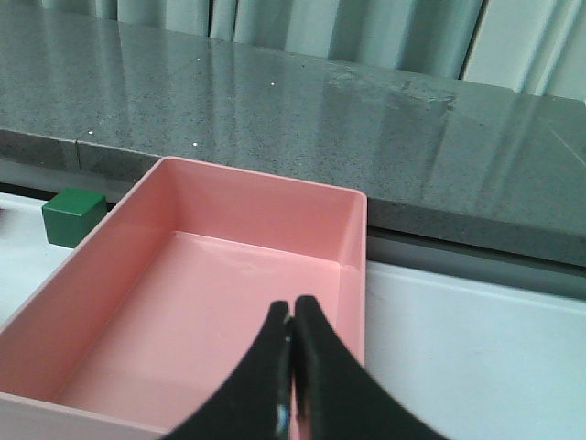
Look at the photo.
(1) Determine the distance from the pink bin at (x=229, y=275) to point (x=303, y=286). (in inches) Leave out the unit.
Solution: 3.3
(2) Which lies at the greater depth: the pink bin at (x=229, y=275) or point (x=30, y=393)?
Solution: pink bin at (x=229, y=275)
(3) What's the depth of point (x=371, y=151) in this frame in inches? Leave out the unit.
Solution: 25.0
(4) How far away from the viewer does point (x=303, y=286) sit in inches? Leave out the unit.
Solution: 20.1
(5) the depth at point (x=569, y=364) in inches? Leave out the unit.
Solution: 18.6
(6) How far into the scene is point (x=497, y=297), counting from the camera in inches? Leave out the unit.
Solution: 21.6
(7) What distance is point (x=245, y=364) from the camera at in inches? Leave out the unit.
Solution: 3.2
